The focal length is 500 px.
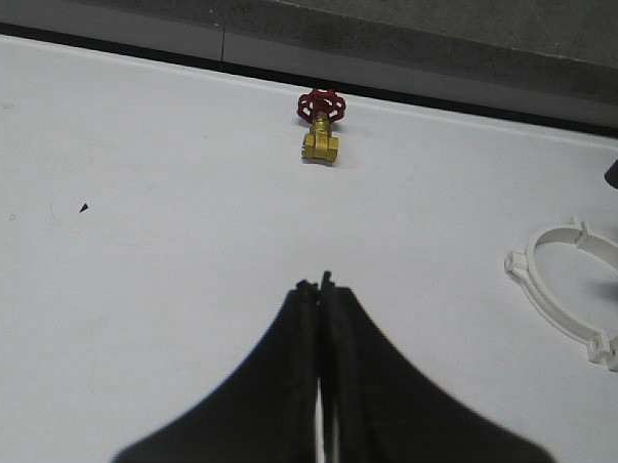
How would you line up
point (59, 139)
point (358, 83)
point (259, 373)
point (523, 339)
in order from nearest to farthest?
point (259, 373)
point (523, 339)
point (59, 139)
point (358, 83)

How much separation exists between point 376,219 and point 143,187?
21.2 cm

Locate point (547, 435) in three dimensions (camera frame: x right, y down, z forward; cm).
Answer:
(17.0, 14.5, 36.5)

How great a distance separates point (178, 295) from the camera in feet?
1.254

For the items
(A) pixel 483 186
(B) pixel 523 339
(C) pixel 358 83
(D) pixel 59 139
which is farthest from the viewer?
(C) pixel 358 83

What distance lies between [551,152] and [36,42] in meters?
0.592

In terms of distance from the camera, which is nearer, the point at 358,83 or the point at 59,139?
the point at 59,139

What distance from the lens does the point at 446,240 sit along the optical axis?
47.0 cm

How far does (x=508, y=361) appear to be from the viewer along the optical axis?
1.309 feet

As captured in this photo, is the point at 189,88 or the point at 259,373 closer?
the point at 259,373

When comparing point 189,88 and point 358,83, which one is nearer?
point 189,88

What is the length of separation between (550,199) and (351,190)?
222 mm

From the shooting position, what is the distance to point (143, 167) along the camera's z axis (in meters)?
0.457

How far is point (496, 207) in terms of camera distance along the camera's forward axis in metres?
0.512

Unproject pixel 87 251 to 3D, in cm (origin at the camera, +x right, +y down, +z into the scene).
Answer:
(-16.9, 1.5, 39.1)

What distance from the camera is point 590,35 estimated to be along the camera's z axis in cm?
59.6

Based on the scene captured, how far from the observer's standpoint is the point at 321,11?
20.15 inches

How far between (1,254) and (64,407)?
0.131 m

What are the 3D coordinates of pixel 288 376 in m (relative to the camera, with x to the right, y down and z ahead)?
(-0.003, 0.023, 0.082)

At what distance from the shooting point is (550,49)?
54.7 centimetres

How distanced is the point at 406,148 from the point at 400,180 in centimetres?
5.5

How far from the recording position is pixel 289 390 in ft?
0.254

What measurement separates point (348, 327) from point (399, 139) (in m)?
0.478
